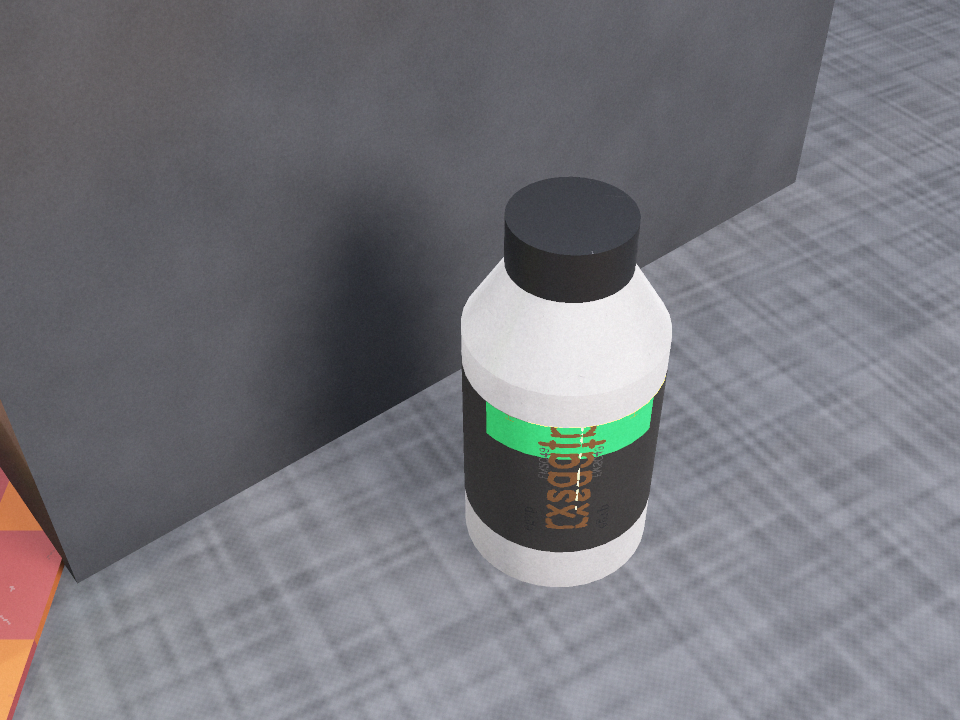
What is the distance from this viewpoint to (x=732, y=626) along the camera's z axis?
286 millimetres

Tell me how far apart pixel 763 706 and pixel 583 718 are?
1.73 inches

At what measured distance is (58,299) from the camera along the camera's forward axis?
24.7cm

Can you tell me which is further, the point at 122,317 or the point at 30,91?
the point at 122,317

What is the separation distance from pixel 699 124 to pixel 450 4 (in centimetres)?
12.7

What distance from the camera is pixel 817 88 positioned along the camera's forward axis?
1.612 ft

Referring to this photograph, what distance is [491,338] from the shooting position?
0.830ft

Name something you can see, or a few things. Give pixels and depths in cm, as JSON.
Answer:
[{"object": "bottle", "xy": [563, 387], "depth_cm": 24.7}]

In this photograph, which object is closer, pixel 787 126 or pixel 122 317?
pixel 122 317

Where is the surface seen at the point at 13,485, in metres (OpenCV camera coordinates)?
(-0.133, 0.036, 0.317)

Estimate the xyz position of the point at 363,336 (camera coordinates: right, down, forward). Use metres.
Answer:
(-0.033, -0.007, 0.319)

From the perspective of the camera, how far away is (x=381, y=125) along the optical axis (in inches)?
11.07

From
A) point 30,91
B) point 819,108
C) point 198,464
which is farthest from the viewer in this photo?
point 819,108

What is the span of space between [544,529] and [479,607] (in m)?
0.030

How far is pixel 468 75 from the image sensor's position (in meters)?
0.292

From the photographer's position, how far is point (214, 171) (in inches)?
10.06

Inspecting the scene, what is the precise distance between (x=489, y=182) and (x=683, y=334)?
0.093 meters

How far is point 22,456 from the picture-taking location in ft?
0.874
